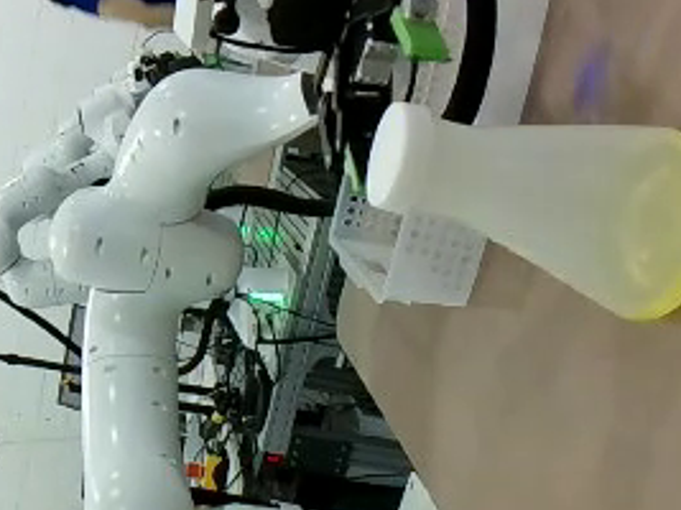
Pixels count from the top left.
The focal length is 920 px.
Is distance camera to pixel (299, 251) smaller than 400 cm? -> yes
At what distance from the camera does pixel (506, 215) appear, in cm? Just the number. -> 43.6
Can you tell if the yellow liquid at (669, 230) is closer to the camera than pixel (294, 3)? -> yes
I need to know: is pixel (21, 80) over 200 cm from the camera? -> yes
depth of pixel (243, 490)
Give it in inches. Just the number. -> 83.2
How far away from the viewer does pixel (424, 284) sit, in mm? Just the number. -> 732
